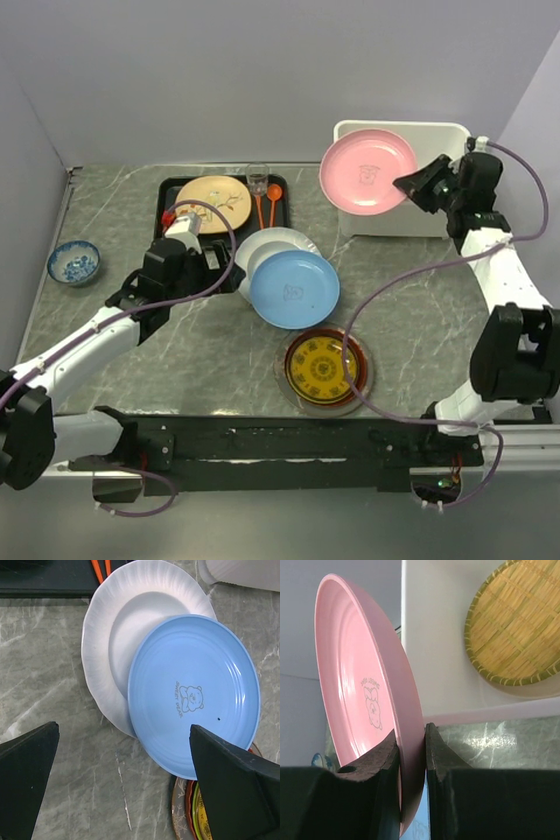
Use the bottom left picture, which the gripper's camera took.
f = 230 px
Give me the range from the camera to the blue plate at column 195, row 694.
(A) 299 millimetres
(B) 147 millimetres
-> A
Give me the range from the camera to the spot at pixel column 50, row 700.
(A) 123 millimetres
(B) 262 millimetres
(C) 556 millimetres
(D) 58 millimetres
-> B
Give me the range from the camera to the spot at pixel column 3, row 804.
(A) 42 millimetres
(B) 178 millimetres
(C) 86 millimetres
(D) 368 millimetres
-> C
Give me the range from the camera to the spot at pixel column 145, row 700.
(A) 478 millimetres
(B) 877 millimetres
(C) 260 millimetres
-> C
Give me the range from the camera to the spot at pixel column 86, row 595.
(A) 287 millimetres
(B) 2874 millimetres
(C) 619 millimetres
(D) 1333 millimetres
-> A
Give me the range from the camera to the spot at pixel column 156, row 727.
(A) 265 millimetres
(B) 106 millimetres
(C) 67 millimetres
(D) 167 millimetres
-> A
